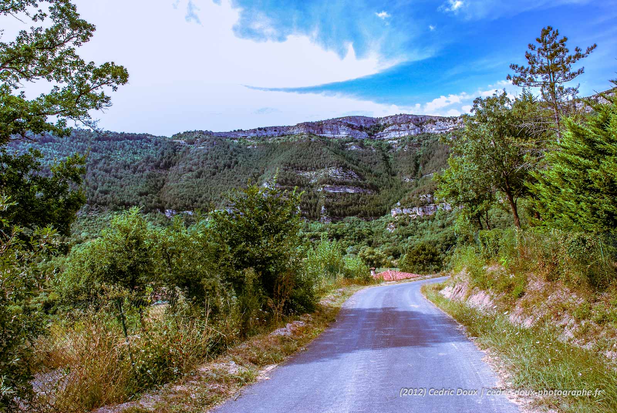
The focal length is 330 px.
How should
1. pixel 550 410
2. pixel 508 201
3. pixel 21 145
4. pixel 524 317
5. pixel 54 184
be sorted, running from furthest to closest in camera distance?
pixel 21 145 → pixel 508 201 → pixel 54 184 → pixel 524 317 → pixel 550 410

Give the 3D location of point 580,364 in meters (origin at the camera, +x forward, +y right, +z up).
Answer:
(4.39, 3.67, -2.13)

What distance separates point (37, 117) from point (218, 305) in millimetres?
7258

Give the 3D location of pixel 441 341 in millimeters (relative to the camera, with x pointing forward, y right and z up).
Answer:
(7441, 3043, -3092)

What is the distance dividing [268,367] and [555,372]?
4.47m

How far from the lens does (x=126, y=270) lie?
39.3 feet

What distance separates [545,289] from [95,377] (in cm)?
935

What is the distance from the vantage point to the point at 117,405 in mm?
4047

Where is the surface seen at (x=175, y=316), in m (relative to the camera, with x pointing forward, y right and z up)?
(6.48, -2.64, -2.18)

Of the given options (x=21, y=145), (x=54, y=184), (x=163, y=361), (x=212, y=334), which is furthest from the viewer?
(x=21, y=145)

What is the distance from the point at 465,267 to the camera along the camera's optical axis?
16.4 metres

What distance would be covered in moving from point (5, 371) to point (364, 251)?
206ft

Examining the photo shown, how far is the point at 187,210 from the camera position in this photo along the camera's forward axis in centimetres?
7494

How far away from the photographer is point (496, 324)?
7.39 meters

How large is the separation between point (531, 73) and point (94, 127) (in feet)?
58.3

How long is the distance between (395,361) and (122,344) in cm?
455

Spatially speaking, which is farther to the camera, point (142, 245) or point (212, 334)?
point (142, 245)

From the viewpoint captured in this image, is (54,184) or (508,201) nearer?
(54,184)

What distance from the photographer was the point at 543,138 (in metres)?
16.2

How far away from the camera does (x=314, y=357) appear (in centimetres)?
668

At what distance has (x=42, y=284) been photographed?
11.3ft

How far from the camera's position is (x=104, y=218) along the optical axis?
43.6 m

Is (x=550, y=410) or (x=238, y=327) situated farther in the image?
(x=238, y=327)
